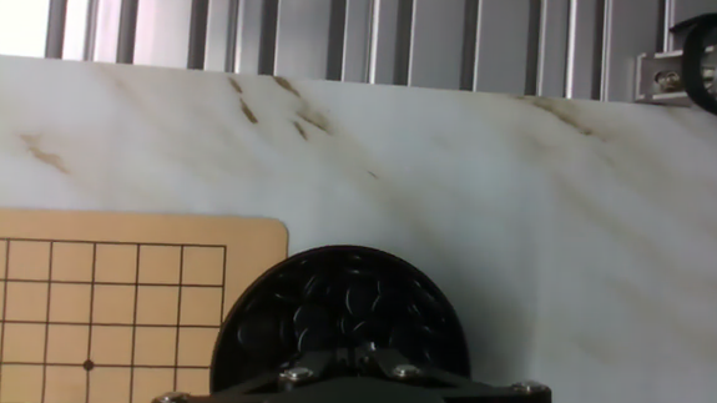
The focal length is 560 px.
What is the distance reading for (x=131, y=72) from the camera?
0.32 metres

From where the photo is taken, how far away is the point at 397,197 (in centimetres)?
32.5

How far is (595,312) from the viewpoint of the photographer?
0.33 meters

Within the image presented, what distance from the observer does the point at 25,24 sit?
31.8 cm

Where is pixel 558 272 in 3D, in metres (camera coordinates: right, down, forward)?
(0.117, 0.042, 0.329)

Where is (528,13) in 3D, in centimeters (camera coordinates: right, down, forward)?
(10.1, -11.3, 33.7)

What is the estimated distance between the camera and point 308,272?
0.919ft

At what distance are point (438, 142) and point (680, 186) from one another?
14.8 cm

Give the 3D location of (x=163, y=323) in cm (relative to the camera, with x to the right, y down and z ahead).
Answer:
(-10.7, 6.7, 31.2)

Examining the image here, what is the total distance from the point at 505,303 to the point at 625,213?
9.0cm

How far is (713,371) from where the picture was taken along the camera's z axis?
1.095 ft

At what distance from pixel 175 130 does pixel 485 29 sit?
190 millimetres

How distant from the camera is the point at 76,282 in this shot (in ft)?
1.02

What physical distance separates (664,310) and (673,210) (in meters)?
0.06

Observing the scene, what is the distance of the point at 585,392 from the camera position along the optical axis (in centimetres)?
32.8

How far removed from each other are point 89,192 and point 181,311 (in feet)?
0.27

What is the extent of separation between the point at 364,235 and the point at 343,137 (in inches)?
2.26

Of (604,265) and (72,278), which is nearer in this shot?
(72,278)

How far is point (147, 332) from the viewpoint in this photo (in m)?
0.31
